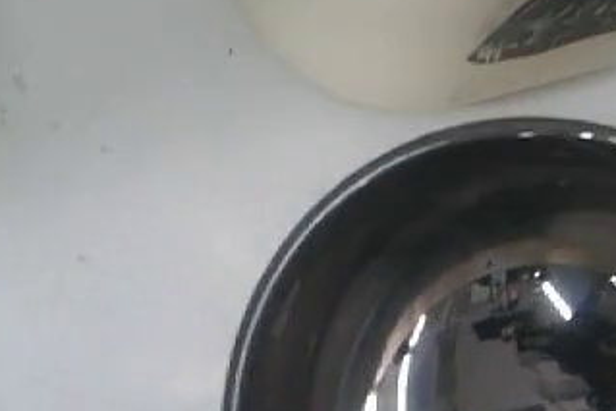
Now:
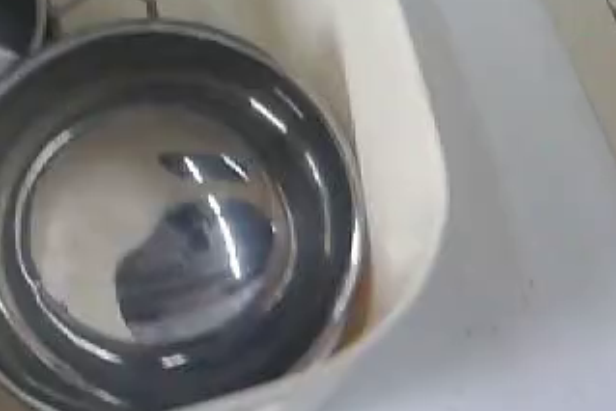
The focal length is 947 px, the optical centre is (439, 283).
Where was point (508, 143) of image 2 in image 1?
out of view
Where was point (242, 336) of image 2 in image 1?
out of view
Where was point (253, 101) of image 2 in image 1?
out of view
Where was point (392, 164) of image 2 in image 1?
out of view
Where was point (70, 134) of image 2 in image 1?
out of view
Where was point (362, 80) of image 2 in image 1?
out of view
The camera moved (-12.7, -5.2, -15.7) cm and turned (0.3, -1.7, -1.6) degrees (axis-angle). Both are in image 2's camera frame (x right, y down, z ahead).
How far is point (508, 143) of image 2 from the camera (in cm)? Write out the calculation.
In image 1: out of view, so can't triangulate
Estimated depth ≈ 40.6 cm
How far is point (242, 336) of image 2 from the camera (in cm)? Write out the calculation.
In image 1: out of view, so can't triangulate
Estimated depth ≈ 27.3 cm
